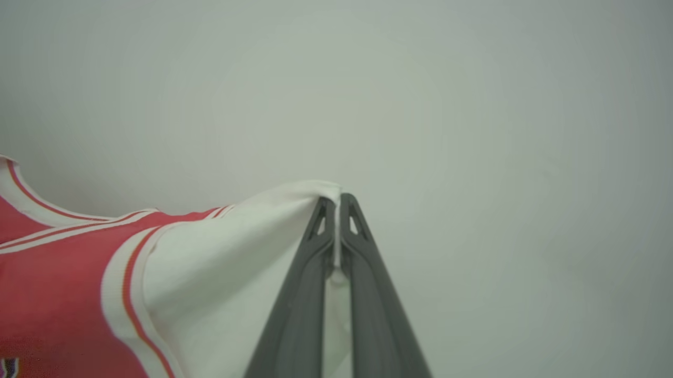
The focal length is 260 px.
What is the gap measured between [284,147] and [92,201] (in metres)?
0.251

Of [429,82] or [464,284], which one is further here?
[464,284]

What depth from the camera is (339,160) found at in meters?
0.298

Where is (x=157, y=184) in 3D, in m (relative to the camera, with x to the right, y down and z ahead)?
(-0.212, -0.002, 0.302)

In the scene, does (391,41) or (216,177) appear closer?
(391,41)

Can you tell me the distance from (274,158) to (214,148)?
0.069m

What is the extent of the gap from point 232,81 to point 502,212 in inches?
14.10

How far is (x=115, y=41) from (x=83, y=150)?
13.3cm

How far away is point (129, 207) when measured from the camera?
309 millimetres

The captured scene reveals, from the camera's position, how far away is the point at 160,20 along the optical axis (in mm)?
258

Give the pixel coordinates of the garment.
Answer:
(221, 262)

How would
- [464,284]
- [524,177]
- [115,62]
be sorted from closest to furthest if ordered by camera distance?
[115,62]
[524,177]
[464,284]

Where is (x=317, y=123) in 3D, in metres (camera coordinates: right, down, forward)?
(-0.021, -0.070, 0.287)

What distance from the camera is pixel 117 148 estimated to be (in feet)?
0.952

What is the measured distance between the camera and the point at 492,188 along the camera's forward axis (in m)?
0.317

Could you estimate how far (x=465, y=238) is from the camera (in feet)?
1.107

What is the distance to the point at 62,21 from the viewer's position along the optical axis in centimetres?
25.5

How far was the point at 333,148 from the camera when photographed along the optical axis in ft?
0.964
